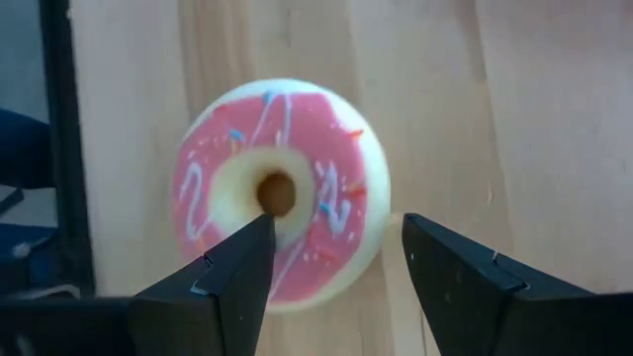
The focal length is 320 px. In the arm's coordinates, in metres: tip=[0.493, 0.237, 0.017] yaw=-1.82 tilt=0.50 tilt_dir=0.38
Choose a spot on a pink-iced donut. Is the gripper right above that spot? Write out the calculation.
Pink-iced donut: pixel (326, 158)
Spot straight below the gripper: (346, 233)
Gap right in the image: about -0.004 m
Gap up in the image: about 0.025 m
Image right, in the arm's axes = (cos(yaw), sin(yaw)) = (cos(-1.82), sin(-1.82)) = (-0.247, -0.969)
Image up, in the arm's axes = (-sin(yaw), cos(yaw)) = (0.969, -0.247)
Move = gap right * image right + gap up * image up = -0.004 * (-0.247, -0.969) + 0.025 * (0.969, -0.247) = (0.025, -0.002) m
Target = tip + move = (0.493, 0.237) + (0.025, -0.002) = (0.518, 0.235) m
Distance to move = sqrt(0.025^2 + (-0.002)^2) = 0.025 m
Lined up (within 0.02 m)? 0.025 >= 0.02, so no
